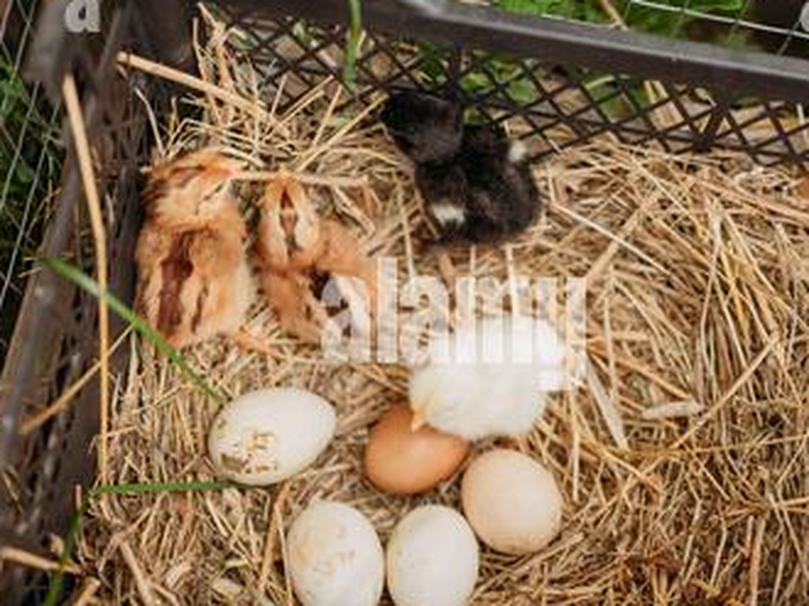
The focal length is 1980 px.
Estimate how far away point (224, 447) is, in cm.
89.9
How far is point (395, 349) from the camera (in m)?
0.952
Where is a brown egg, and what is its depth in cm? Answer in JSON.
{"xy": [410, 455], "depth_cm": 91.0}
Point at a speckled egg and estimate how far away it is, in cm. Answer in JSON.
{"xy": [334, 563], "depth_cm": 87.8}
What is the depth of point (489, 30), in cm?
89.3
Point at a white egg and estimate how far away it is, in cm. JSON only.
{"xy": [270, 435], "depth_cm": 89.6}
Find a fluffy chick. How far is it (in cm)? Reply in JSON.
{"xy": [192, 251], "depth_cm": 90.7}
